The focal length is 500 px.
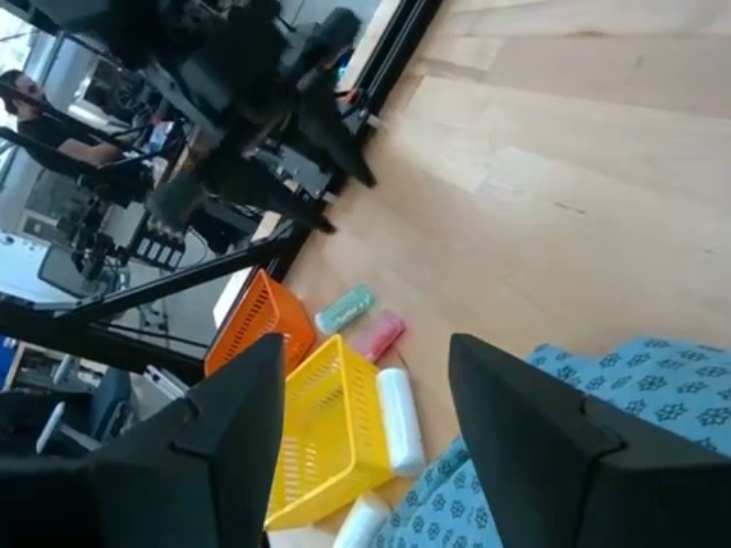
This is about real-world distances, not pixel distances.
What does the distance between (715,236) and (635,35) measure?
0.537 feet

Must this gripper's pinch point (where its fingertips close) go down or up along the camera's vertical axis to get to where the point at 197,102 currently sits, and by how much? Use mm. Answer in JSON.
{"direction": "up", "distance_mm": 121}

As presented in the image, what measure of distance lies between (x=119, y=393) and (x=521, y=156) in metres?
2.653

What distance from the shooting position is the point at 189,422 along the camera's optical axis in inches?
2.53

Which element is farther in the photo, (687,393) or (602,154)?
(602,154)

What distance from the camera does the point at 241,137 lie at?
0.302 meters

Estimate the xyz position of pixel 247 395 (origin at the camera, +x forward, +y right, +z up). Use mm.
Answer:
(73, -18, -18)

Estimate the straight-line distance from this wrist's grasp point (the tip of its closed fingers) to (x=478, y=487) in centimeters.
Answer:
18.6

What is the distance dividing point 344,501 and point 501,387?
338mm

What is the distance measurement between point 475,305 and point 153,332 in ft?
1.564

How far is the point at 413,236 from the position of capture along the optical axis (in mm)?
461

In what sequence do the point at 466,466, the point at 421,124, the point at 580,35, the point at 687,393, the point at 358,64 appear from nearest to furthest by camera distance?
the point at 687,393 → the point at 466,466 → the point at 580,35 → the point at 421,124 → the point at 358,64

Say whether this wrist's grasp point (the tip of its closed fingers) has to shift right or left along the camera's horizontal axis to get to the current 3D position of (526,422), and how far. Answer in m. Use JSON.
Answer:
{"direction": "right", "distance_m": 0.022}

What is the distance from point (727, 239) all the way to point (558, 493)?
0.243m

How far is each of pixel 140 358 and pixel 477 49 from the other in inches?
21.30

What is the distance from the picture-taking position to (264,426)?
0.265ft

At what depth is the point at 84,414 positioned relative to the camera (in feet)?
8.537

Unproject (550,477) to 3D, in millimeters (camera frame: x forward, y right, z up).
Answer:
(71, 26, -28)

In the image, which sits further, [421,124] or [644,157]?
[421,124]

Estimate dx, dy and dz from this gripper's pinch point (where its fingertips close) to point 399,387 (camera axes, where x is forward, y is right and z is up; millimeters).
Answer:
(275, 24, -69)

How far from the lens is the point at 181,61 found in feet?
0.917

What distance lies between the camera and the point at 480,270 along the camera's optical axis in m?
0.378

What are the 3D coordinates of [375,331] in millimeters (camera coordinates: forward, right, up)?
(451, 8, -52)

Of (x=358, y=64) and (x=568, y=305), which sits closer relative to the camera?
(x=568, y=305)

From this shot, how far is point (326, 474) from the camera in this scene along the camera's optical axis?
0.430 metres

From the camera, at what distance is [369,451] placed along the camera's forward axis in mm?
346

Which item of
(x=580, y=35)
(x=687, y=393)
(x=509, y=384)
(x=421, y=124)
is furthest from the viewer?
(x=421, y=124)
